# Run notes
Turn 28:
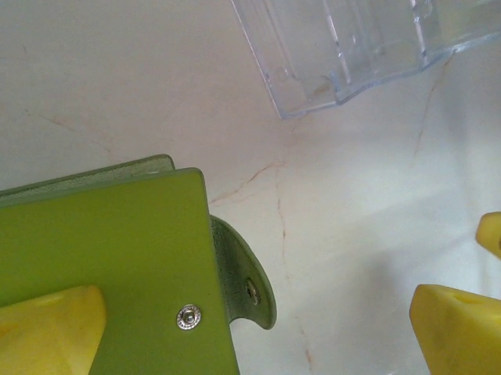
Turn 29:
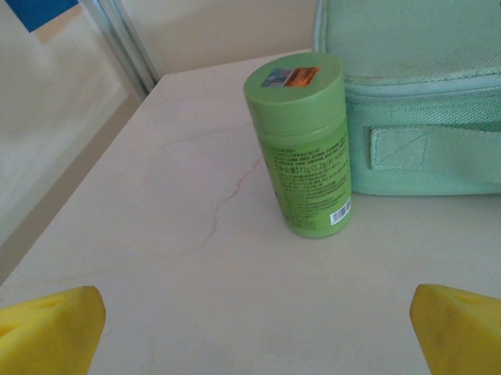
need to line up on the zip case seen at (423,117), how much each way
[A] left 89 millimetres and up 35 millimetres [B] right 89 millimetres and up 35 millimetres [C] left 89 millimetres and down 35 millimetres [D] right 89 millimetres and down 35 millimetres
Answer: [B]
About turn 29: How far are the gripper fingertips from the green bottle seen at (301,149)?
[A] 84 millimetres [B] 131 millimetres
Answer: [A]
